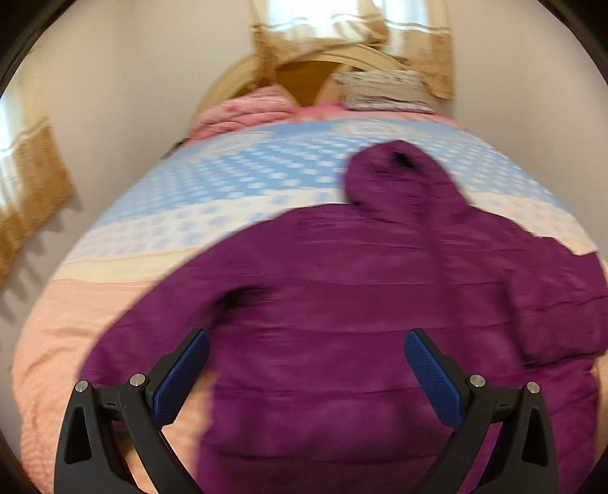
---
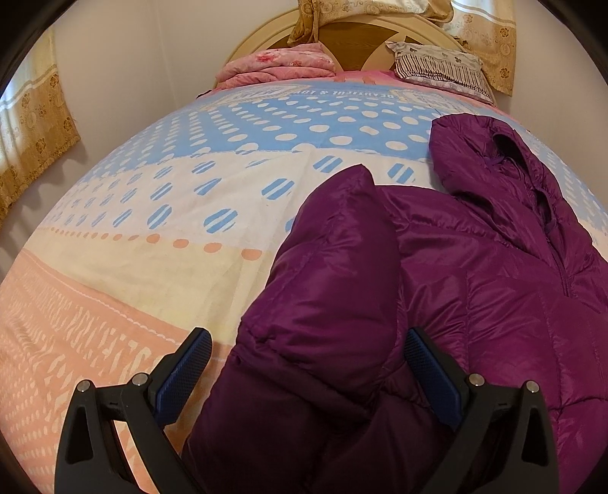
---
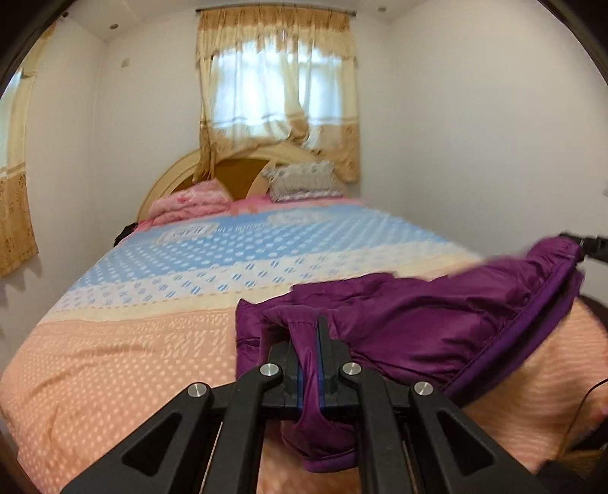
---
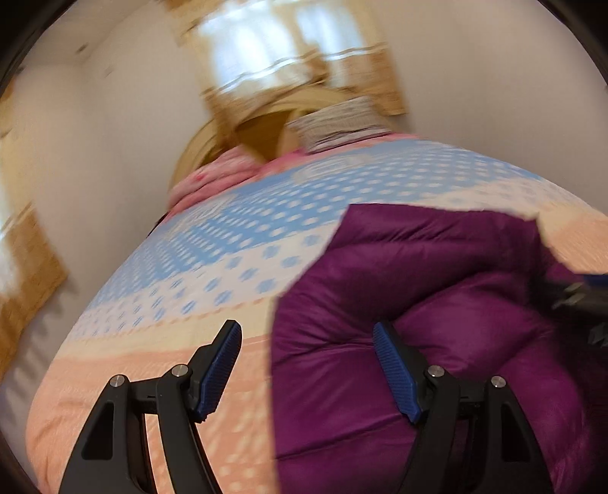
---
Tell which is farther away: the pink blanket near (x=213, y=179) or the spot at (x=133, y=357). The pink blanket near (x=213, y=179)
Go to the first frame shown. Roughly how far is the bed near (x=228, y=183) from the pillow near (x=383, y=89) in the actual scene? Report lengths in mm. 1209 mm
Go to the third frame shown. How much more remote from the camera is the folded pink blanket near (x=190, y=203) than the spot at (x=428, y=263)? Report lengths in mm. 680 mm
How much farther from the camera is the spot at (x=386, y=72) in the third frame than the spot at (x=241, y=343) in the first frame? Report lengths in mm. 1470 mm
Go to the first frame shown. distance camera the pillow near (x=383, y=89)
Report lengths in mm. 1082 mm
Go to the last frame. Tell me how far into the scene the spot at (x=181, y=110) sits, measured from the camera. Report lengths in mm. 1332 mm
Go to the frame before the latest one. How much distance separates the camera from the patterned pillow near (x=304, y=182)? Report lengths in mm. 1745 mm
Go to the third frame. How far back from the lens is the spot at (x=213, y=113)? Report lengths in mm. 1532 mm
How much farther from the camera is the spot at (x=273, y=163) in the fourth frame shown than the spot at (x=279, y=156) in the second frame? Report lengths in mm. 1145 mm
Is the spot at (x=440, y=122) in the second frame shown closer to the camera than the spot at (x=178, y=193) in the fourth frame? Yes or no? Yes
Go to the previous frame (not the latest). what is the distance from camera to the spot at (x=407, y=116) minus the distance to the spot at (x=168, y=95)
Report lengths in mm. 361 mm
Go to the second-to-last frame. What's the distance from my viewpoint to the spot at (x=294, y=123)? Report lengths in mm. 1707 mm
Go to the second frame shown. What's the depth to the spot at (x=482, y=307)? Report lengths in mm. 95 mm
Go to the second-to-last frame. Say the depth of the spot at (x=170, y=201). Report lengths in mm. 1321 mm
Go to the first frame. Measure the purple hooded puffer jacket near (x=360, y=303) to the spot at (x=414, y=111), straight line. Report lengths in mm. 1377 mm
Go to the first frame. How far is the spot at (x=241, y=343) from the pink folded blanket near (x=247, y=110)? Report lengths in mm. 1269 mm
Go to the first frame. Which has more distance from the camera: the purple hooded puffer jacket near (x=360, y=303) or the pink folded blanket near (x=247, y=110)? The pink folded blanket
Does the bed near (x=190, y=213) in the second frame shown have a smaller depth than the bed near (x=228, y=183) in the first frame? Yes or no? Yes
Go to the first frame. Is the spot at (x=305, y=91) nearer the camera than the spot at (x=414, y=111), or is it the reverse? The spot at (x=414, y=111)
